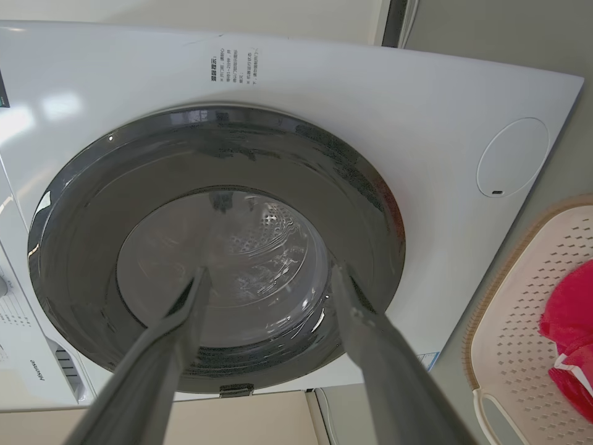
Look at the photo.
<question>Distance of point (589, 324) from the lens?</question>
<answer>about 35.7 centimetres</answer>
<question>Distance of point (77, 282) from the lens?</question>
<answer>about 34.9 centimetres</answer>
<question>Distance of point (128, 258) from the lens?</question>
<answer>about 38.8 centimetres</answer>
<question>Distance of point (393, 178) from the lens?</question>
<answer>about 40.5 centimetres</answer>
